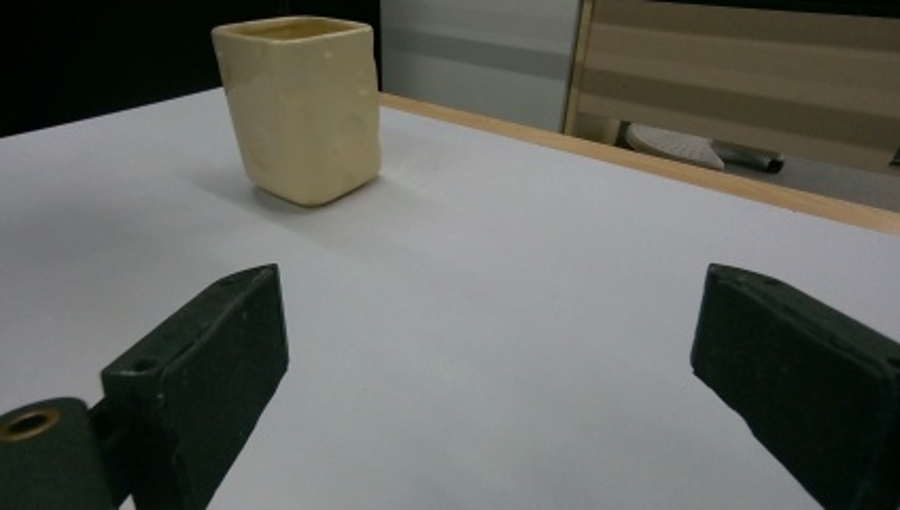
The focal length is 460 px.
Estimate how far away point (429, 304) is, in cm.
24.0
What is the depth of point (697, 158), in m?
1.683
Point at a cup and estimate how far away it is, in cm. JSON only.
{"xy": [298, 71], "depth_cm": 26.6}
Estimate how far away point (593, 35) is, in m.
1.336
